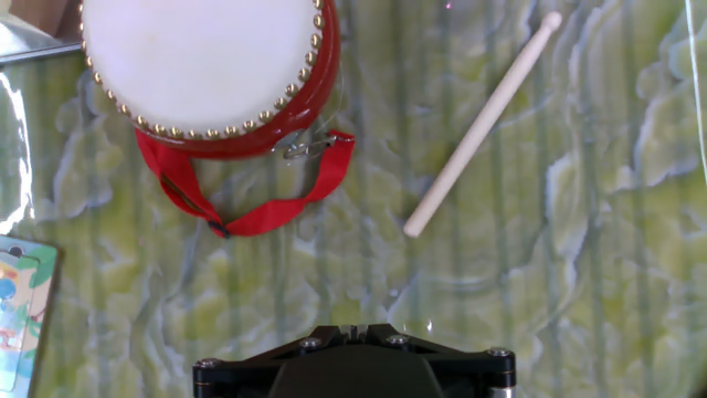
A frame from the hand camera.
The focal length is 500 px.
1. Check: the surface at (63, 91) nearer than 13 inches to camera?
No.
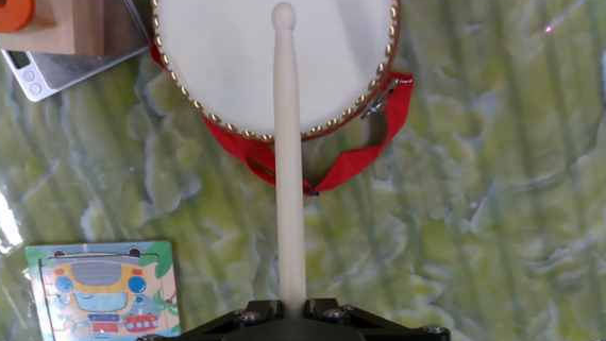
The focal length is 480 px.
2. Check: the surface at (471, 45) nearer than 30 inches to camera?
Yes.
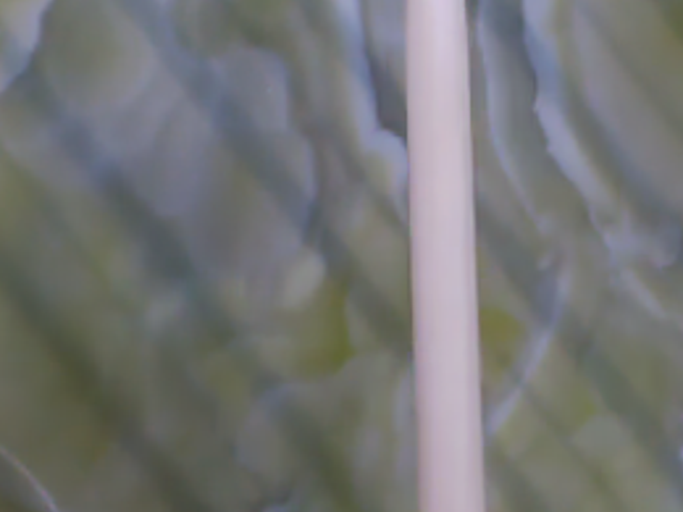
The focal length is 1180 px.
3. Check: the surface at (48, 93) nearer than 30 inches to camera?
Yes.
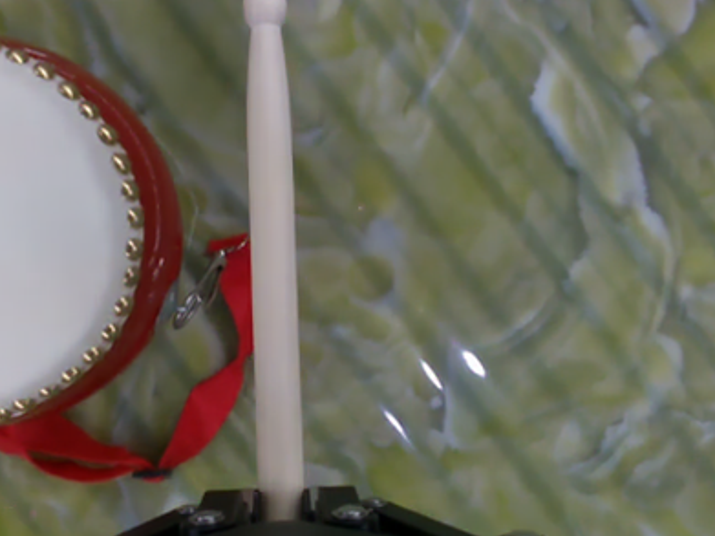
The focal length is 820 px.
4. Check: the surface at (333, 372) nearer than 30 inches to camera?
Yes.
